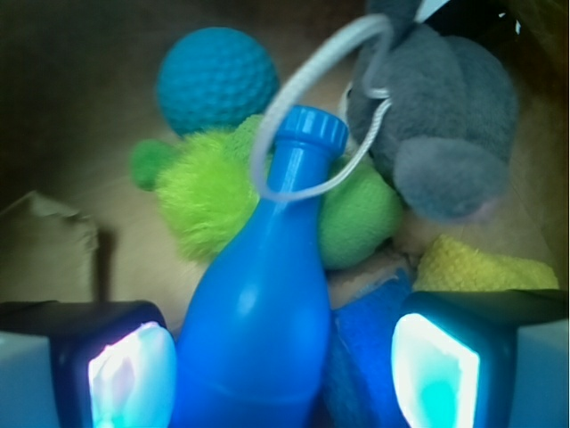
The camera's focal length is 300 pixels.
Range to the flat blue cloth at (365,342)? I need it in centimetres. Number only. 7.0
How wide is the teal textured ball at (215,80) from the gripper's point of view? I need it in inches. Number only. 1.5
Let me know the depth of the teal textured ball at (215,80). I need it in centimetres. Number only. 8.3
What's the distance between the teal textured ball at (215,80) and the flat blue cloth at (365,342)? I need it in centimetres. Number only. 8.1
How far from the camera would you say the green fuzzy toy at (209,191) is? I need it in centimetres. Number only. 7.4
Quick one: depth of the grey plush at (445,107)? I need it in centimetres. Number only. 6.1
